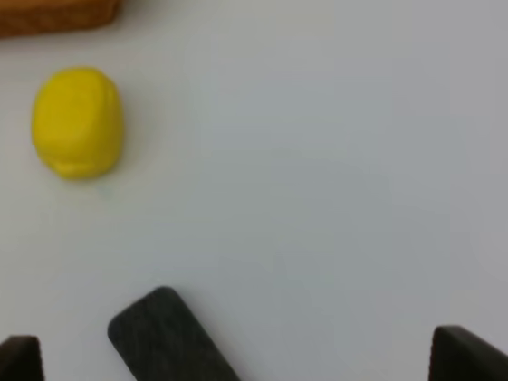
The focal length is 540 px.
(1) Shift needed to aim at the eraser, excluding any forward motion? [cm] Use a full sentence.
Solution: To center the eraser on the tool axis, the gripper moves 2.1cm to the left and 12.6cm down.
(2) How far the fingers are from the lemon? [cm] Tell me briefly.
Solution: Straight-line range from the fingertips to the lemon: 26.5cm.
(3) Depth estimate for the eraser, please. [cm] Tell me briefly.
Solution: The eraser is at a depth of 32.0cm.
